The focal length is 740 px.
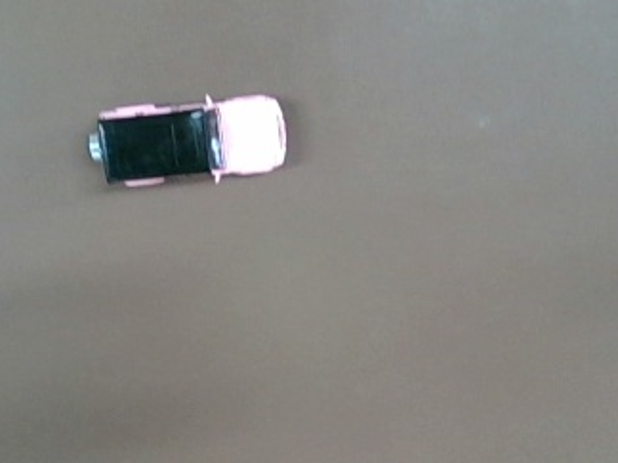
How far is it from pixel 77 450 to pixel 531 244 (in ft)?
1.274

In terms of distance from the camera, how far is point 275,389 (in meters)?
0.570

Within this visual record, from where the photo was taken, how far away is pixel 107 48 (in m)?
0.526

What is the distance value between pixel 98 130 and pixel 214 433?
24.8 cm

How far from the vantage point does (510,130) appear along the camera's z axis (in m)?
0.546

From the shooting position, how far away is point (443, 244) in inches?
21.94

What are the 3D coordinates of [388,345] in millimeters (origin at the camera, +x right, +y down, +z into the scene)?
(61, 89, 569)

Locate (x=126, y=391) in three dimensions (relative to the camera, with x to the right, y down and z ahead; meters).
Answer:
(-0.143, 0.126, 0.565)

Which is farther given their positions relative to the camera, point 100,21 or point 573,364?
point 573,364

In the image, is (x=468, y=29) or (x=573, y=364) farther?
(x=573, y=364)

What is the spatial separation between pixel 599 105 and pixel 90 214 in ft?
1.235

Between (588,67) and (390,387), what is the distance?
0.274 metres

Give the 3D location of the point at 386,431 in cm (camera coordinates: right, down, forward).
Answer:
(6.1, 16.0, 58.0)

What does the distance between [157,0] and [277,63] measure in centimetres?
9.2

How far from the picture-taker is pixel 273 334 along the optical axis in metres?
0.564

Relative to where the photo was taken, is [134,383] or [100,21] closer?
[100,21]

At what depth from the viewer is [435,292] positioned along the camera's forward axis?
0.563m

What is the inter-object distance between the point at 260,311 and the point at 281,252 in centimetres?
4.8

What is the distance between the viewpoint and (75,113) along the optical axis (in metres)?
0.532

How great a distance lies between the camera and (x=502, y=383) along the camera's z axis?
57.7 cm

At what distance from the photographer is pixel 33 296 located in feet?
1.804
